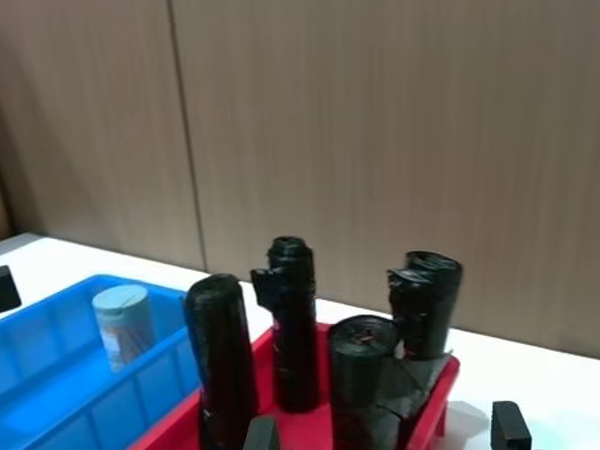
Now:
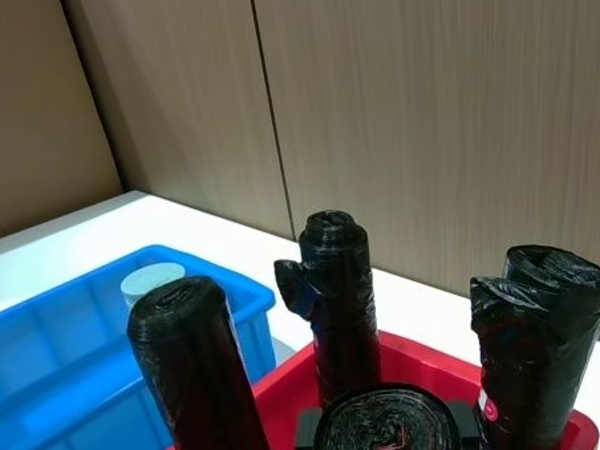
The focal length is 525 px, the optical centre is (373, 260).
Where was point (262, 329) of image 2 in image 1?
hidden
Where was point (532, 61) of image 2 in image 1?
[401, 139]
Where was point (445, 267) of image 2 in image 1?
[339, 284]
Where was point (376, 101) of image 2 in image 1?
[286, 160]
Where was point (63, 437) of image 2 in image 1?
[87, 408]
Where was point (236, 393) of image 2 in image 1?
[248, 348]
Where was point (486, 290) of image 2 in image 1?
[396, 275]
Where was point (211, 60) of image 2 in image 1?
[133, 120]
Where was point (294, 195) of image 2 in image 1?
[207, 233]
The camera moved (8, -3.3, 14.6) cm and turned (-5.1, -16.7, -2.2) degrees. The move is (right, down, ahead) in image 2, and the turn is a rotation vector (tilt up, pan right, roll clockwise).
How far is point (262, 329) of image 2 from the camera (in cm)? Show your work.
Same point in image 1: hidden, so can't triangulate
Depth by eye ≈ 39.9 cm
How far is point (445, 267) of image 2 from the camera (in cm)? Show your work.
Same point in image 1: (339, 284)
Lens distortion: small
With the camera's turn undone = (339, 284) rotated by (5.1, 16.7, 2.2) degrees = (494, 239)
Shift in x = 494 - 445 = 49 px
Pixels from centre = 494 - 373 = 121 px
Depth = (focal length · move right - pixels from centre · move ahead) / shift = (525 · 8 - 121 · 14.6) / 49 = (4200 - 1766.6) / 49 = 2433.4 / 49 = 49.7 cm
